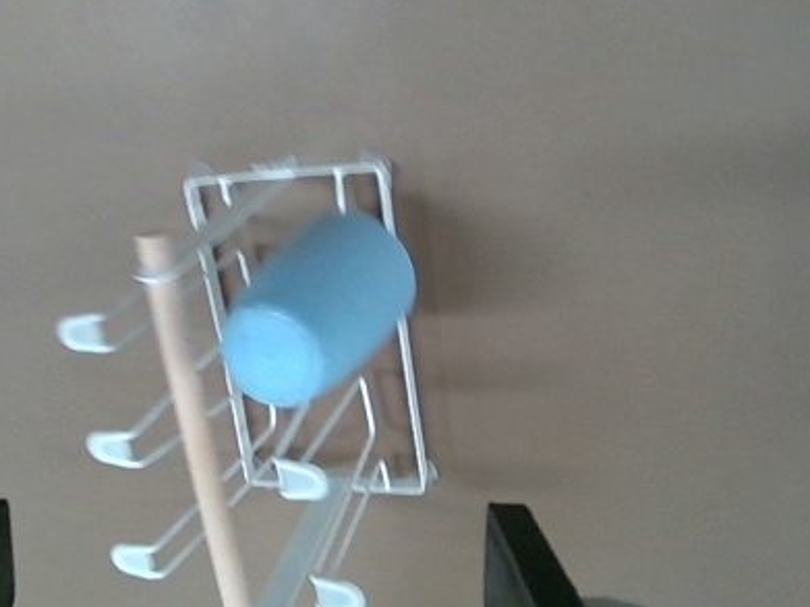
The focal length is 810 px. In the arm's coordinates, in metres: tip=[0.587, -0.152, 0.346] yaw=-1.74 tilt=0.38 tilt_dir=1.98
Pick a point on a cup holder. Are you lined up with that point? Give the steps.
Cup holder: at (301, 479)
Spot straight below the gripper: (462, 190)
Gap right in the picture ≈ -0.054 m
Gap up in the picture ≈ -0.112 m
Picture right, in the arm's axes = (cos(yaw), sin(yaw)) = (cos(-1.74), sin(-1.74)) = (-0.168, -0.986)
Picture up, in the arm's axes = (-sin(yaw), cos(yaw)) = (0.986, -0.168)
Move = gap right * picture right + gap up * picture up = -0.054 * (-0.168, -0.986) + (-0.112) * (0.986, -0.168) = (-0.101, 0.072) m
New position = tip + move = (0.587, -0.152) + (-0.101, 0.072) = (0.486, -0.080) m
Length of the move = sqrt((-0.101)^2 + 0.072^2) = 0.124 m
Lined up (within 0.02 m)? 0.124 >= 0.02, so no
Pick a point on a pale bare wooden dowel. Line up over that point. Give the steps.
Pale bare wooden dowel: at (195, 446)
Spot straight below the gripper: (462, 190)
Gap right in the picture ≈ -0.099 m
Gap up in the picture ≈ -0.090 m
Picture right, in the arm's axes = (cos(yaw), sin(yaw)) = (cos(-1.74), sin(-1.74)) = (-0.168, -0.986)
Picture up, in the arm's axes = (-sin(yaw), cos(yaw)) = (0.986, -0.168)
Move = gap right * picture right + gap up * picture up = -0.099 * (-0.168, -0.986) + (-0.090) * (0.986, -0.168) = (-0.072, 0.113) m
New position = tip + move = (0.587, -0.152) + (-0.072, 0.113) = (0.515, -0.039) m
Length of the move = sqrt((-0.072)^2 + 0.113^2) = 0.134 m
Lined up to begin with (within 0.02 m)? 0.134 >= 0.02, so no
